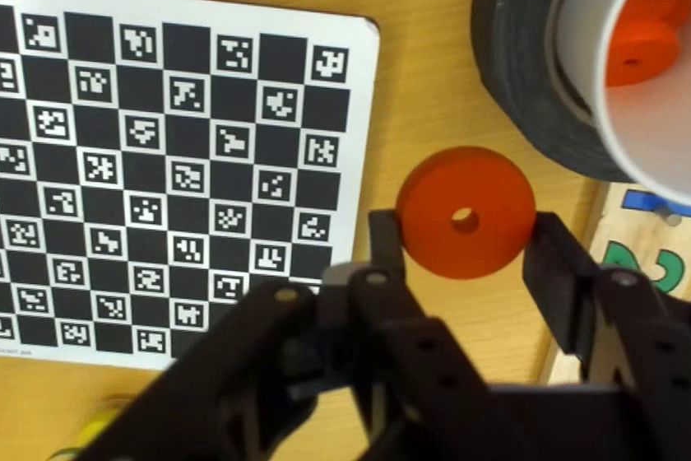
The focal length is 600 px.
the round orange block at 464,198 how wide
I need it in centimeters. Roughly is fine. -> ~4 cm.
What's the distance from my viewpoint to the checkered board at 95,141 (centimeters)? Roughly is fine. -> ~27 cm.
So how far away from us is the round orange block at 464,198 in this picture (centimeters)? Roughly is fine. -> ~16 cm.
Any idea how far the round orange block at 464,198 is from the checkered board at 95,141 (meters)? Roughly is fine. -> ~0.18 m.
